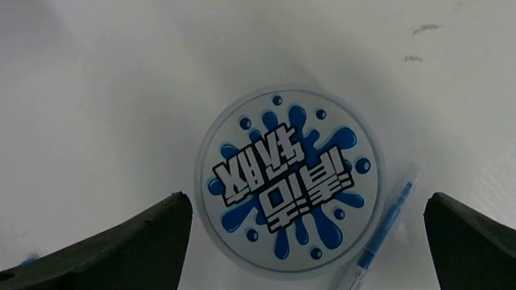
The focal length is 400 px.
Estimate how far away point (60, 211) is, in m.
0.211
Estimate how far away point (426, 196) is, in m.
0.191
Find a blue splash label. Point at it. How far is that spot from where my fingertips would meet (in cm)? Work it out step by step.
Where the fingertips would meet: at (307, 202), depth ≈ 14.9 cm
Blue splash label: at (289, 195), depth ≈ 13.0 cm
Ahead = object depth - fingertip depth = 13.0 - 14.9 = -1.9 cm
Right of the fingertips ≈ -0.6 cm
Down from the fingertips ≈ -0.5 cm
Total distance = sqrt(ahead^2 + right^2 + down^2) = sqrt((-1.9)^2 + (-0.6)^2 + (-0.5)^2) = 2.1 cm
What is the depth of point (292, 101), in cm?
13.3
